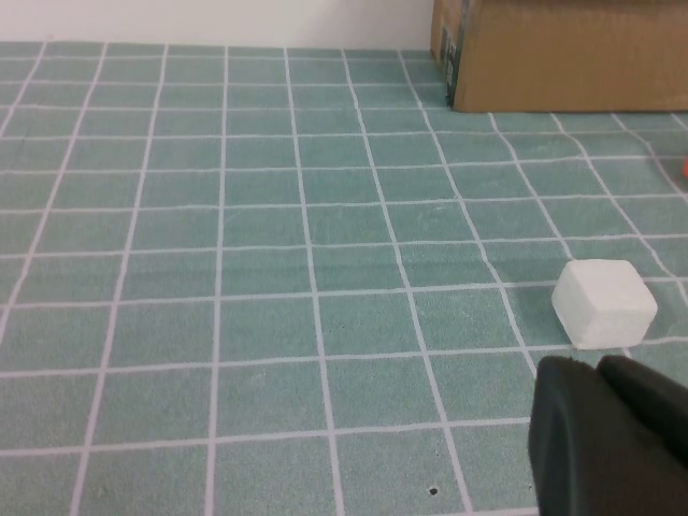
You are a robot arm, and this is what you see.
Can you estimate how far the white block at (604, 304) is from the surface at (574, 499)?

245 mm.

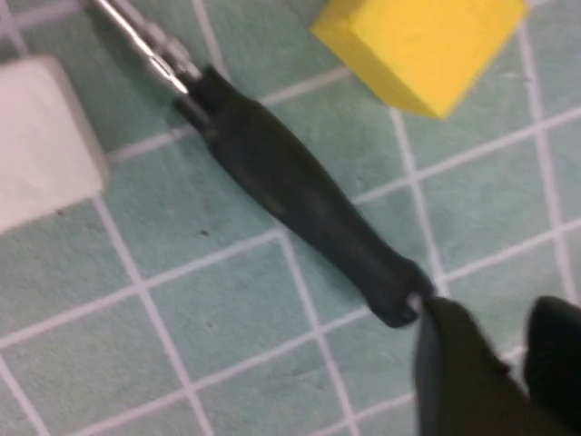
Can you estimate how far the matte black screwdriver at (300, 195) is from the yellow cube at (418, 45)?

53 mm.

